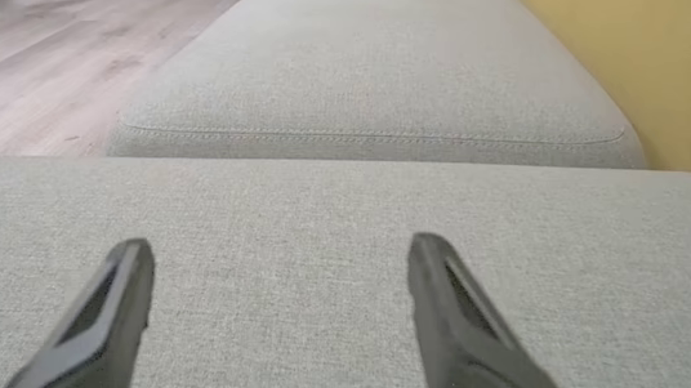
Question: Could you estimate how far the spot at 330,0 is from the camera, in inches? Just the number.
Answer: 40.7

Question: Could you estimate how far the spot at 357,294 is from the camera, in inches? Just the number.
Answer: 11.6

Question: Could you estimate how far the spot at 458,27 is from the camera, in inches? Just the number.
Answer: 34.8

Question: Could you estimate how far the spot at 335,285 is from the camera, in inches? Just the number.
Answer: 11.8

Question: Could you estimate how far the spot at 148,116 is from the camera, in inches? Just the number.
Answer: 25.5

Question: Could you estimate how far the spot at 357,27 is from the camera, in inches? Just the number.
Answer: 33.7

